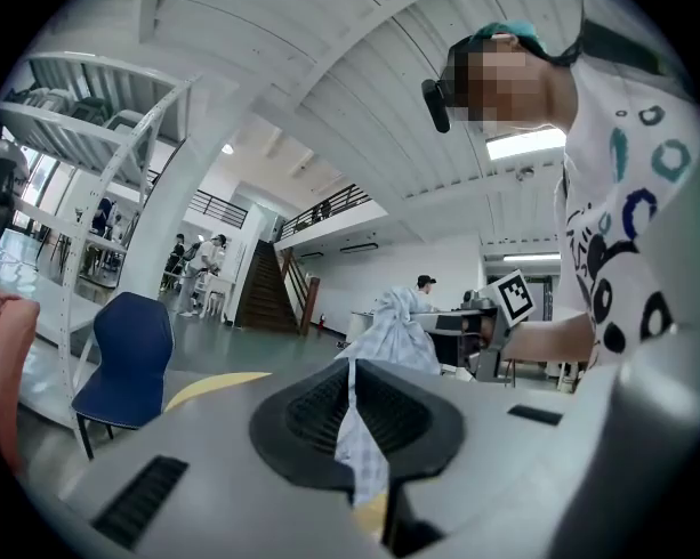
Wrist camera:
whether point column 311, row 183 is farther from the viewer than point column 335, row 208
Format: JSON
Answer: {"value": true}
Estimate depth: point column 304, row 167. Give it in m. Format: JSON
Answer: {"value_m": 5.98}
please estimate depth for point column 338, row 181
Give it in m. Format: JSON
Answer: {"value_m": 6.37}
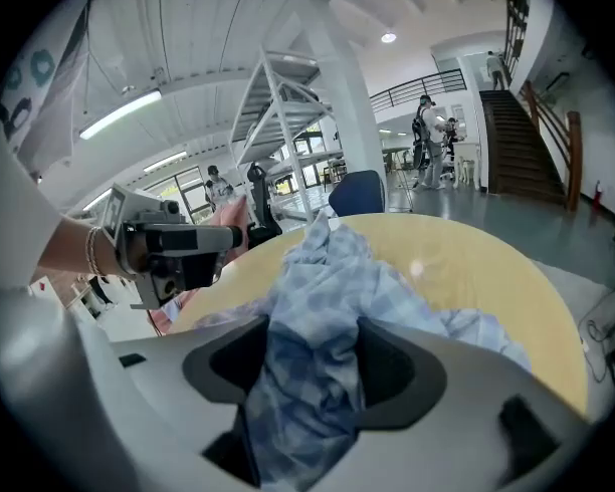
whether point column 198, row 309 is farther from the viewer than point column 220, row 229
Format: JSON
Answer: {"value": true}
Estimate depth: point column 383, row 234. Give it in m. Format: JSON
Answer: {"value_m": 0.31}
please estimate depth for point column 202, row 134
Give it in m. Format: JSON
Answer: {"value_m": 2.83}
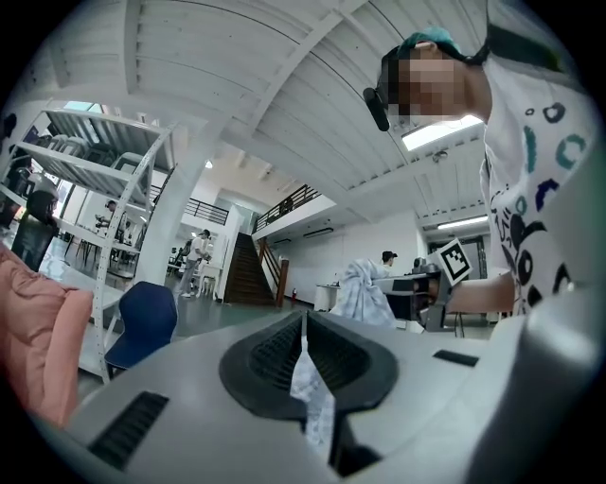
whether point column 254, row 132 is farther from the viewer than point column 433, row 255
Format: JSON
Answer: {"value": true}
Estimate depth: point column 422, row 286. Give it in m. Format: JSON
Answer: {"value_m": 0.19}
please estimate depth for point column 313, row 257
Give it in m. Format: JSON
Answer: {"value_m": 4.75}
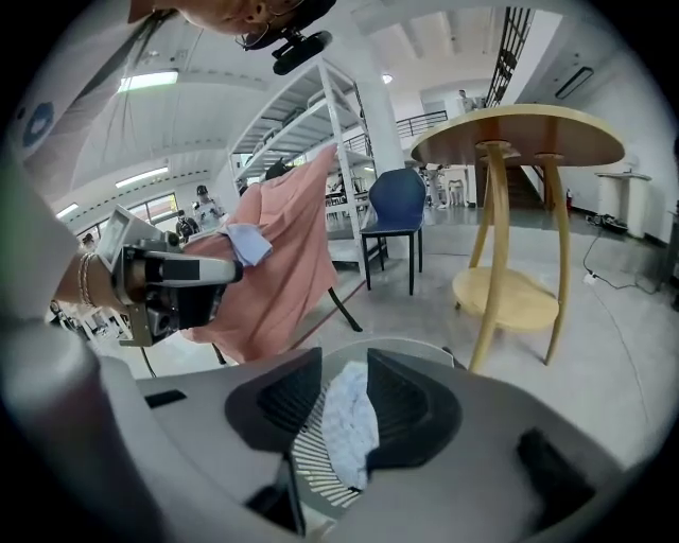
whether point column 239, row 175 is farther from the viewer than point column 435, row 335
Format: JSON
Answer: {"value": true}
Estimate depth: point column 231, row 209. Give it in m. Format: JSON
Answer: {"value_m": 4.40}
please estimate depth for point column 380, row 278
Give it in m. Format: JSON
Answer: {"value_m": 1.27}
